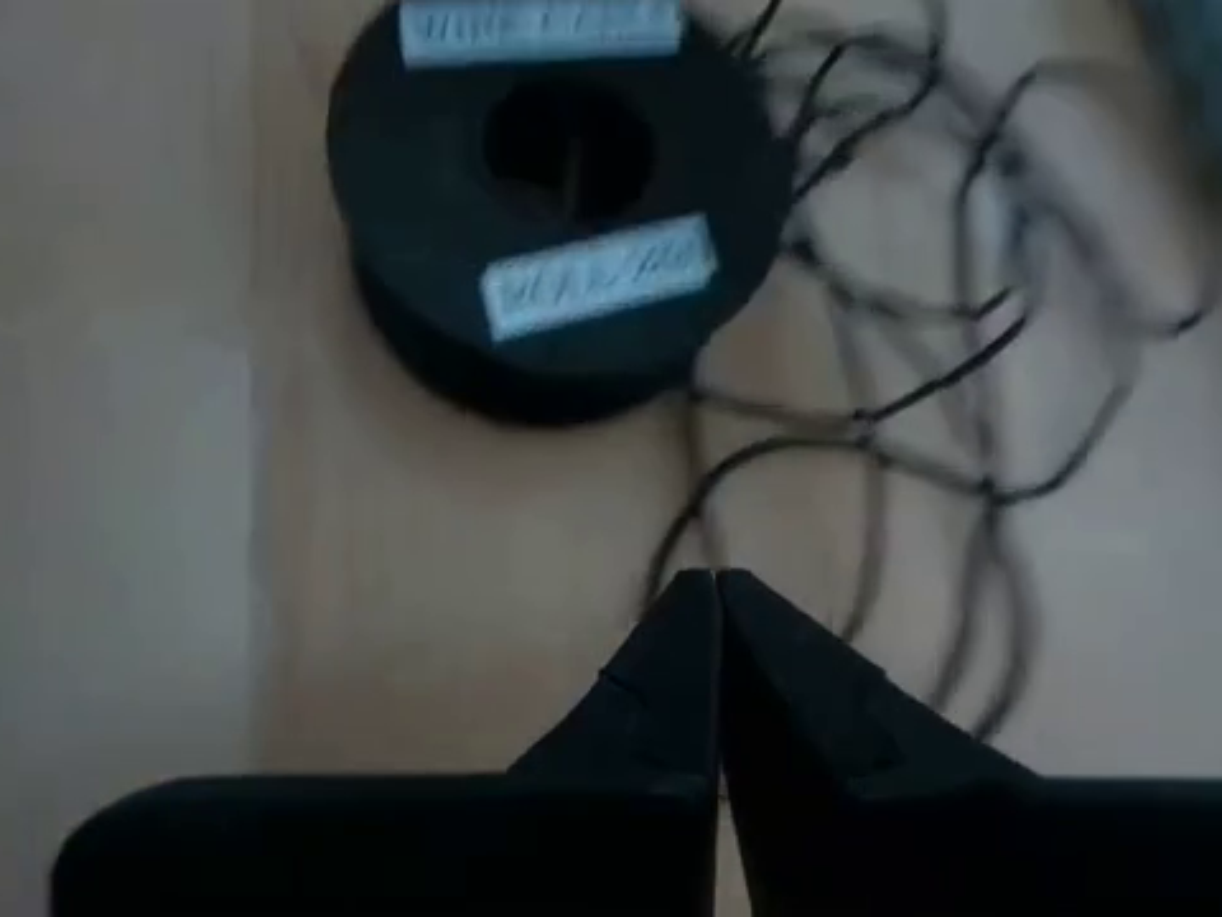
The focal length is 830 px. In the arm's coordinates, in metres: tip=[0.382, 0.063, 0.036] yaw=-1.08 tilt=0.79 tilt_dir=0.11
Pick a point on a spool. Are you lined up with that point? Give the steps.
Spool: at (563, 189)
Going straight down, the gripper lands at: (619, 641)
Offset right in the picture: about -0.022 m
Offset up in the picture: about 0.062 m
Picture right, in the arm's axes = (cos(yaw), sin(yaw)) = (cos(-1.08), sin(-1.08)) = (0.471, -0.882)
Picture up, in the arm's axes = (-sin(yaw), cos(yaw)) = (0.882, 0.471)
Move = offset right * picture right + offset up * picture up = -0.022 * (0.471, -0.882) + 0.062 * (0.882, 0.471) = (0.044, 0.049) m
Goal = tip + move = (0.382, 0.063) + (0.044, 0.049) = (0.426, 0.112) m
Length of the move = sqrt(0.044^2 + 0.049^2) = 0.066 m
Lined up (within 0.02 m)? 0.066 >= 0.02, so no
